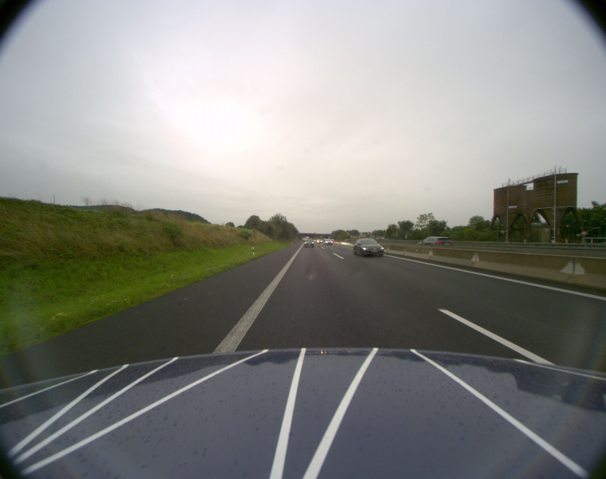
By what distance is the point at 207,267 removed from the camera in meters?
12.9

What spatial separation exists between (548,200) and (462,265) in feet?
192

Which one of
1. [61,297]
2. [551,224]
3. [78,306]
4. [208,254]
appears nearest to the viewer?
[78,306]

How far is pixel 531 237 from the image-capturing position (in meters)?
55.1

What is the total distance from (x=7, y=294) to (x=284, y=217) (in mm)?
73823

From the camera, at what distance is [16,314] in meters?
5.14

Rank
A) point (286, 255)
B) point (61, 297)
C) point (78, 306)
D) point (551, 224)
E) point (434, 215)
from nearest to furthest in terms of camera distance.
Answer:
point (78, 306) < point (61, 297) < point (286, 255) < point (551, 224) < point (434, 215)

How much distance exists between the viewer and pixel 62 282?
6904mm

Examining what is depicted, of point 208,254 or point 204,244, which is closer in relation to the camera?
point 208,254

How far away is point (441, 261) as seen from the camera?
1204 centimetres

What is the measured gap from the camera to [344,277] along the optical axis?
888 centimetres

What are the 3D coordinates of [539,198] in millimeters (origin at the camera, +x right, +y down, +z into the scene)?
(52581, -9562, 47468)

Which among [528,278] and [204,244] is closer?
[528,278]

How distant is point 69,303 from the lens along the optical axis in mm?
6247

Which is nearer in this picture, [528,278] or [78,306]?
[78,306]

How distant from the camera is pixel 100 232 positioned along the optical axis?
10545 mm

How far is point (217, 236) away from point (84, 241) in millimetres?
15035

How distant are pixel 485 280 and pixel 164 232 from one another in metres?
18.1

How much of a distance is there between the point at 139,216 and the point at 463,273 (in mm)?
19432

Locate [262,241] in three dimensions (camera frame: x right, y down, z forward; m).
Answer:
(-8.11, 0.03, 41.86)

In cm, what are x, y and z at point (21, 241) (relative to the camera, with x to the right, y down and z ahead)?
(-942, -2, 710)

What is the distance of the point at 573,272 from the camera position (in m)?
6.15

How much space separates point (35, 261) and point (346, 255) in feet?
56.9
